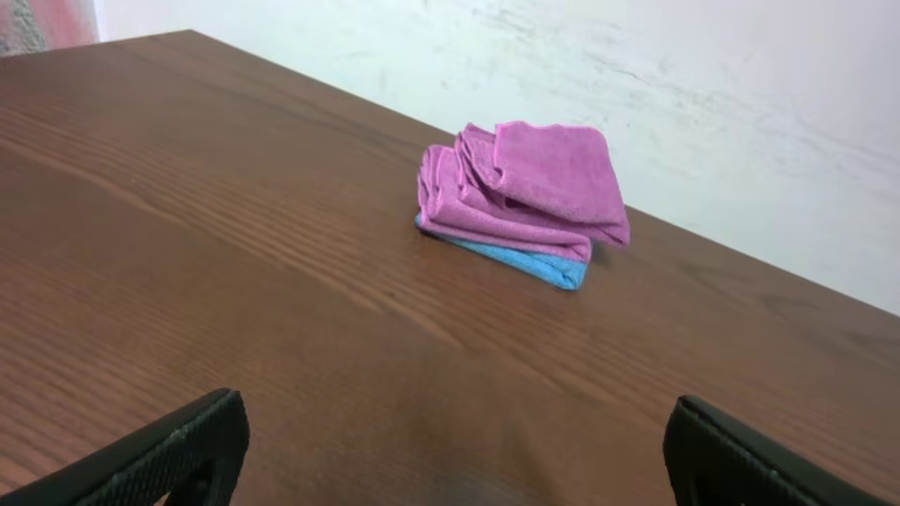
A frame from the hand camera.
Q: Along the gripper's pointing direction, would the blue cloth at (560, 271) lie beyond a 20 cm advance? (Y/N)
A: Y
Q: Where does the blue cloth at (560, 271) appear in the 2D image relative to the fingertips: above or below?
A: above
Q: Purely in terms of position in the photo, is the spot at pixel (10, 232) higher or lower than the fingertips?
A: higher
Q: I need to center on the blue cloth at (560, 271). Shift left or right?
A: right
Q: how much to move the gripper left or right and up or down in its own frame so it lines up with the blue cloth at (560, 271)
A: 9.4 cm right / 11.9 cm down
